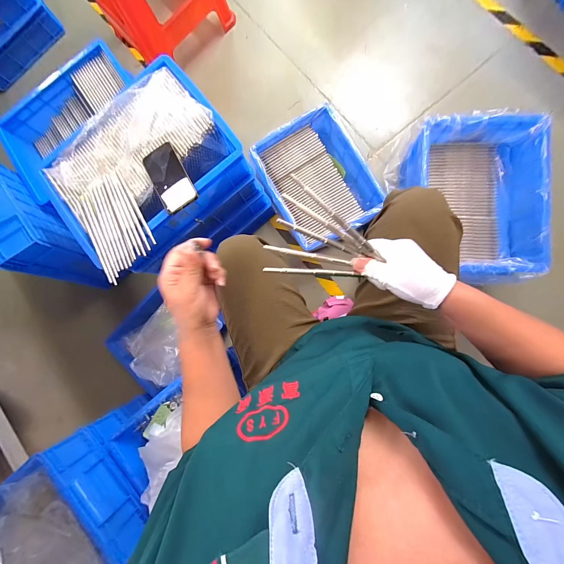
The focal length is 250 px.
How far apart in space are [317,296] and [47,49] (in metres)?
1.557

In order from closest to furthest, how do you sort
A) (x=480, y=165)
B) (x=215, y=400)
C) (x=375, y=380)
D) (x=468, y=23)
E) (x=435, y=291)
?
(x=375, y=380) < (x=435, y=291) < (x=215, y=400) < (x=480, y=165) < (x=468, y=23)

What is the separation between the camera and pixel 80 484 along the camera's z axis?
0.531m

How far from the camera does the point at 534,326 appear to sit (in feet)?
0.957

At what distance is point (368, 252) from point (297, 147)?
0.668 metres

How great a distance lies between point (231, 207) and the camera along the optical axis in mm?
700

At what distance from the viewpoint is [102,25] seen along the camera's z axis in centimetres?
104.0

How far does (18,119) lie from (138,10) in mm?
494

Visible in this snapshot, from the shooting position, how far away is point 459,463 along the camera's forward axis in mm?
141

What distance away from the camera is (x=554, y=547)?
110 mm

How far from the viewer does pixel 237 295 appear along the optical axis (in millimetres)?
463

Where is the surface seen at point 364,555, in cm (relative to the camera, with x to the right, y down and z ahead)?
(4.4, 14.6, 13.3)

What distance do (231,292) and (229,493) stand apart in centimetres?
31.5

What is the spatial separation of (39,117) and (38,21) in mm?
640

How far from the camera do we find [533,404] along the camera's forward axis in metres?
0.184

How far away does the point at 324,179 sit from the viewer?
842mm

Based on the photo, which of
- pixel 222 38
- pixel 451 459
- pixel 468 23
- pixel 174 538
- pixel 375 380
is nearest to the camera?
pixel 451 459

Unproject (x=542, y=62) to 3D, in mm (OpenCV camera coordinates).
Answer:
(833, -703, 794)

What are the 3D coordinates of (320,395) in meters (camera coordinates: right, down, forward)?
(0.035, 0.105, 0.231)

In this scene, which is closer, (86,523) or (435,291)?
(435,291)

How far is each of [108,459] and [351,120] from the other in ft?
4.102

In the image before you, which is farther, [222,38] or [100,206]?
[222,38]

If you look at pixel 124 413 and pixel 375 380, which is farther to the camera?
pixel 124 413
